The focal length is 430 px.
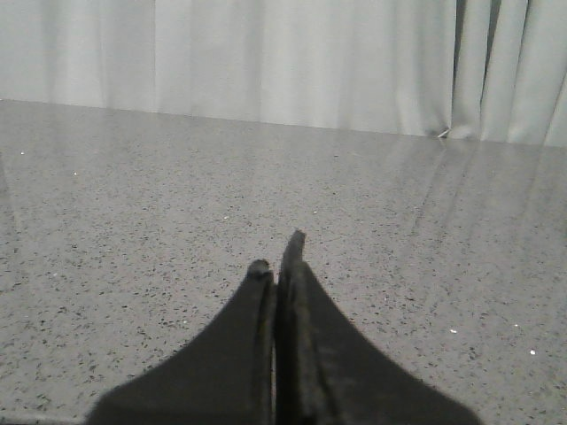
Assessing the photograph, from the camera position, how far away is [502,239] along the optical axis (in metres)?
0.397

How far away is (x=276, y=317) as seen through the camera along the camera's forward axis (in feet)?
0.356

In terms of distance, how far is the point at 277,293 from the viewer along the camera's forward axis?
11.5cm

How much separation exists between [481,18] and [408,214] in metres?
0.461

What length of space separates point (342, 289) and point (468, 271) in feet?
0.358

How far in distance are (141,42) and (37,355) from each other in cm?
62.1

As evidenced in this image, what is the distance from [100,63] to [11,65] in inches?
6.08

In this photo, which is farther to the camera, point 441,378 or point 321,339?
point 441,378

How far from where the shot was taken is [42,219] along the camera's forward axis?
0.359m

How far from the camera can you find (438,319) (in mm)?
277

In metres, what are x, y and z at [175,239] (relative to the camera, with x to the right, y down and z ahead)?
(-0.086, 0.037, 0.345)

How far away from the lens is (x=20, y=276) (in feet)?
0.922

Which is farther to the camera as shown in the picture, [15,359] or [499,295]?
[499,295]

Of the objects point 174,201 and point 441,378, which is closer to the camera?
point 441,378

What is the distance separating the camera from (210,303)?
0.271 meters

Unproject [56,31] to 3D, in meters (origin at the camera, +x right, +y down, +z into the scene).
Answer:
(-0.377, -0.267, 0.724)

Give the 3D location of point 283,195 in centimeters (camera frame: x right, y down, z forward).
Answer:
(-0.1, 0.3, 45.6)

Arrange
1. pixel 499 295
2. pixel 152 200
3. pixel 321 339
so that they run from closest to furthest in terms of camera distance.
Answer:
pixel 321 339, pixel 499 295, pixel 152 200

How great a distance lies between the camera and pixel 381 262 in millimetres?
338

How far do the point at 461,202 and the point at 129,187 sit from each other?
354mm

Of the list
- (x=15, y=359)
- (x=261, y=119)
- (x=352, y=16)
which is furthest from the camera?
(x=261, y=119)

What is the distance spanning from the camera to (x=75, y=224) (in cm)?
35.4

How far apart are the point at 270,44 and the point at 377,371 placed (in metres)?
0.728
